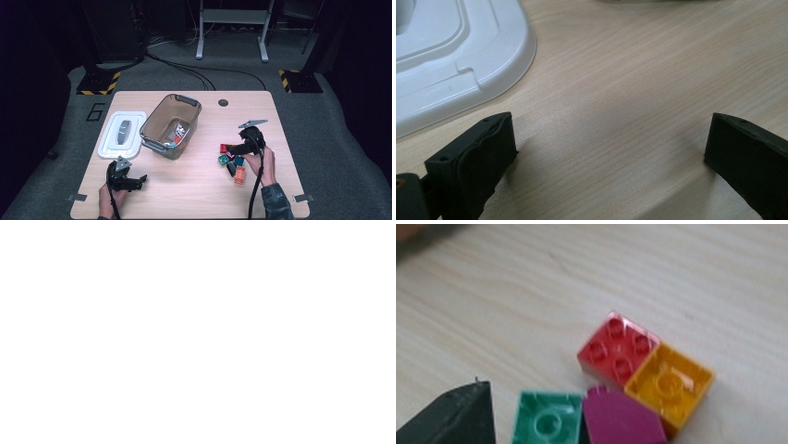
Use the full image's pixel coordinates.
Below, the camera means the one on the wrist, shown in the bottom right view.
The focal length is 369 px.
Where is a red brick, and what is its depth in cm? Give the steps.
Location: (618, 346)
Edges: (596, 375), (637, 325)
Size in the image = √((637 − 596)² + (375 − 325)²) = 65 px
Actual size ≈ 3.3 cm
Depth = focal length × actual size ÷ size in the image = 369 × 3.3 ÷ 65 = 18.7 cm
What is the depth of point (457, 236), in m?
0.25
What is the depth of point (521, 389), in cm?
20.4
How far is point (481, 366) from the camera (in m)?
0.21
